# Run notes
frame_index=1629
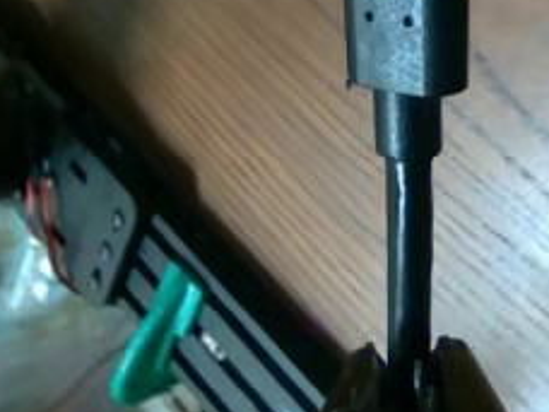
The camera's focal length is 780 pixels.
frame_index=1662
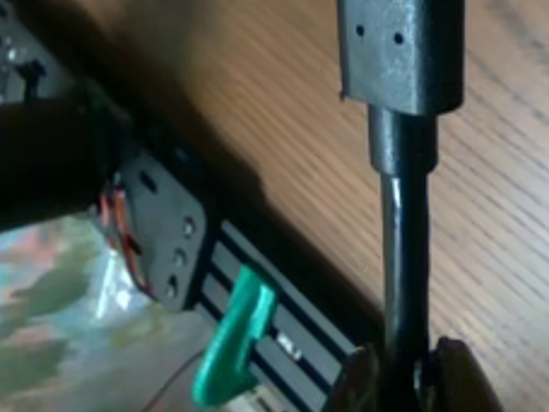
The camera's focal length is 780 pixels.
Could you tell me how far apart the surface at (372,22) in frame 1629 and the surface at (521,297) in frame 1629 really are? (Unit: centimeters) 20.0 centimetres.
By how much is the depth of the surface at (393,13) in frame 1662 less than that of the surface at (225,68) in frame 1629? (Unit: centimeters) 26.1 centimetres.
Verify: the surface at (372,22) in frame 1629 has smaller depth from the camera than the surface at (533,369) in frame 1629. Yes.
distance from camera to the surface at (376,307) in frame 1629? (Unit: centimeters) 30.8 centimetres.
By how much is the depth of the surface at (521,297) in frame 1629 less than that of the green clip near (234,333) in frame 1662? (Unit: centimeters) 11.2 centimetres.
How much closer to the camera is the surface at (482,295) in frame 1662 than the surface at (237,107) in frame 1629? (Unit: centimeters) 5.2 centimetres.
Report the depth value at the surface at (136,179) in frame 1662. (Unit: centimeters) 40.5 centimetres.
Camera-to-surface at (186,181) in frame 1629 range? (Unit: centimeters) 37.4 centimetres.
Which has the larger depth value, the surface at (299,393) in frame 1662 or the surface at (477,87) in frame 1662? The surface at (299,393) in frame 1662.
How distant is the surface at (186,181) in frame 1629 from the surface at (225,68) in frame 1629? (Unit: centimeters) 6.0 centimetres.
